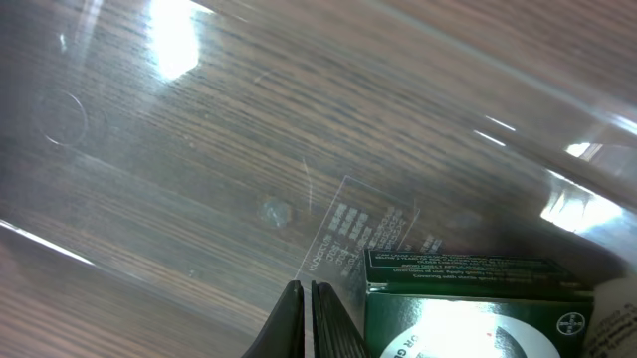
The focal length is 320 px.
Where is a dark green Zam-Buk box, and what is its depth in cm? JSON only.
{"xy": [461, 306], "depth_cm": 9.2}
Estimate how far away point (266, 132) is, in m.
0.12
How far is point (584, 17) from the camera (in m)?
0.10
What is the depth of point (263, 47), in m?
0.11
